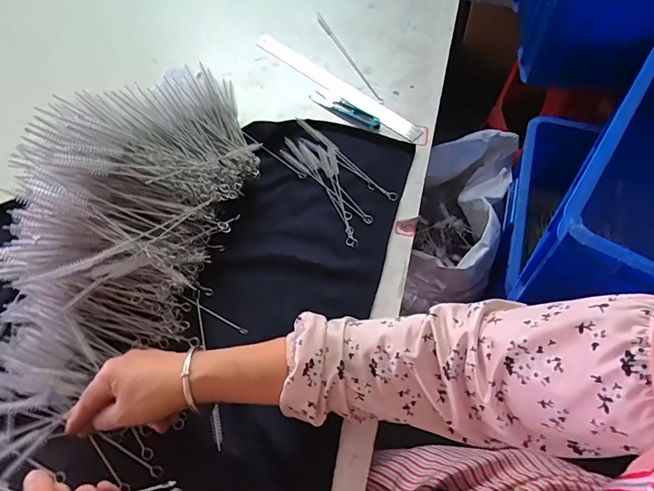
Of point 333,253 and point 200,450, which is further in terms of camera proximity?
point 333,253

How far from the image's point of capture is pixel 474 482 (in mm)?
459

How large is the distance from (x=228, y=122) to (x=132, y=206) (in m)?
0.19

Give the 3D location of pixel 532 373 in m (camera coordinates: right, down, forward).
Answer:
(0.127, 0.079, 0.281)

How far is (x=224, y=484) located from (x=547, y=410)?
27.7 centimetres

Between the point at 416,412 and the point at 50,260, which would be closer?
the point at 416,412

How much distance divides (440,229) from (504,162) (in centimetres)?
25.8

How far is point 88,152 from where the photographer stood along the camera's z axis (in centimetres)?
45.4

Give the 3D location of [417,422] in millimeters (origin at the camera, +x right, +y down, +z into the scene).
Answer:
(69, 135, 345)

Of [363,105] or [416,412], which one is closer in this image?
[416,412]

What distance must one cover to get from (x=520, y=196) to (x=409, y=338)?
0.59m

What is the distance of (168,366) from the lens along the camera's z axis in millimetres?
371

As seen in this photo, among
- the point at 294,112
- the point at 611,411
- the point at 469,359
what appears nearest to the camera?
the point at 611,411

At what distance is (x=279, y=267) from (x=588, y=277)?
354 mm

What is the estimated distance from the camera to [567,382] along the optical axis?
263mm

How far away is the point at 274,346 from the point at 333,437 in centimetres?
11.4

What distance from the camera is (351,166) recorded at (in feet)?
1.96

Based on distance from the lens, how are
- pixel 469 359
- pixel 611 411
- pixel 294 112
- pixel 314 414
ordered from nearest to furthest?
pixel 611 411 < pixel 469 359 < pixel 314 414 < pixel 294 112

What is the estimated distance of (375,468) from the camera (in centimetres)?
46.1

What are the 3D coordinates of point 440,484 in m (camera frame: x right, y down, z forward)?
(0.110, 0.232, 0.440)

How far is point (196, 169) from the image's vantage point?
1.675 feet

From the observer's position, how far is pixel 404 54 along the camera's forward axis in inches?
29.13

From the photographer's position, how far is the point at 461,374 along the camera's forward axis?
1.064ft
